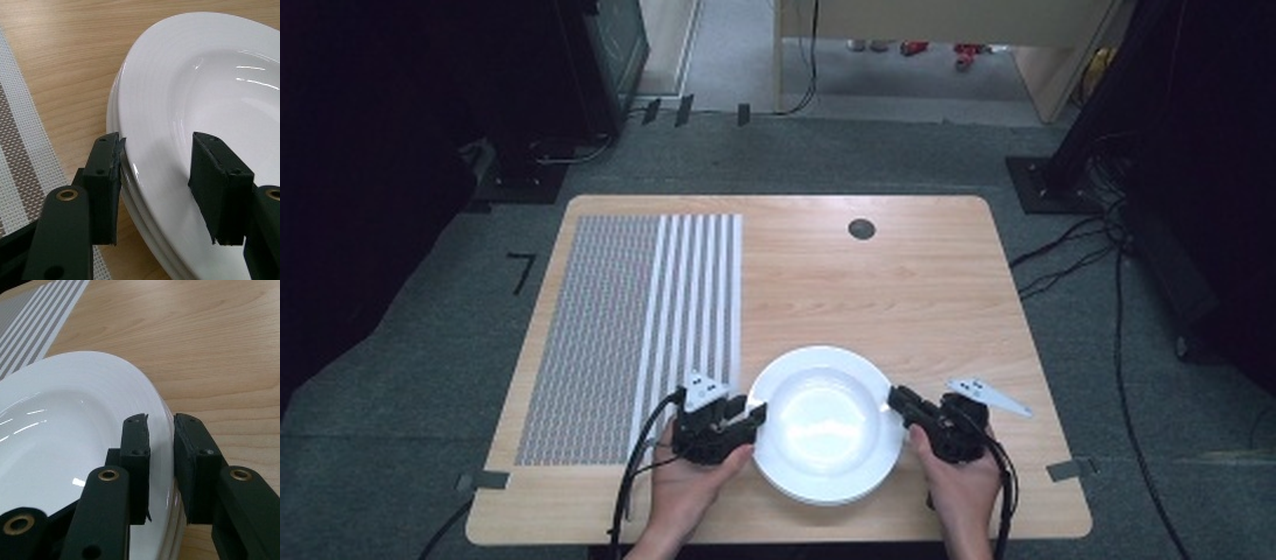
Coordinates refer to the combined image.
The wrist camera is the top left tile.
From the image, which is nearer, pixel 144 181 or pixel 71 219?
pixel 71 219

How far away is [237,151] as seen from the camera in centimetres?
17.2

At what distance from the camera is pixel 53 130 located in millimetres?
156

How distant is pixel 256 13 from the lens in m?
0.343

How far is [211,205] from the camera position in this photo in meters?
0.078

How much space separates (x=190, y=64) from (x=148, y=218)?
0.110 metres

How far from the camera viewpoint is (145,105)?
109 millimetres

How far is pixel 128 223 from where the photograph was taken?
143mm

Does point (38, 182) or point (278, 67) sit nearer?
point (38, 182)

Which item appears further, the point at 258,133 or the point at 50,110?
the point at 258,133

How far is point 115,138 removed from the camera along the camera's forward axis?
0.301 feet

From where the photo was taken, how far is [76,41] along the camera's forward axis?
0.203 meters

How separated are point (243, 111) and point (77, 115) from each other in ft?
0.393

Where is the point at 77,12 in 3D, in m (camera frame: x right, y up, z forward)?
(-0.055, 0.113, 0.222)

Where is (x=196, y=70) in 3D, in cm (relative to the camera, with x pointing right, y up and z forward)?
(3.7, 4.6, 16.7)

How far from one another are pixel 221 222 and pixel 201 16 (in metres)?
0.156

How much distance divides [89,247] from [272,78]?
19.7 centimetres

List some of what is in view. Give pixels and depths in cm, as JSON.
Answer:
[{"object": "top plate", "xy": [249, 117], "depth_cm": 18.9}]
